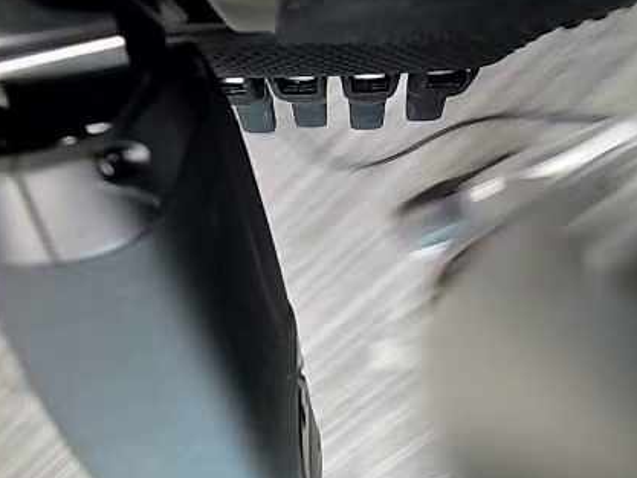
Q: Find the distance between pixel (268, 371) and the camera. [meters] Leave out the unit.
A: 0.077
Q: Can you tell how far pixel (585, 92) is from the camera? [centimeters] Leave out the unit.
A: 53.4
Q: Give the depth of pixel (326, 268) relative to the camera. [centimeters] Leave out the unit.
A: 65.6
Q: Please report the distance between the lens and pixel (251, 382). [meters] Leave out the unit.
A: 0.072
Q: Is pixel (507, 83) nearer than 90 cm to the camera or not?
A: Yes
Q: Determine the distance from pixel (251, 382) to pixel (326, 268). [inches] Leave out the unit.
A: 23.0
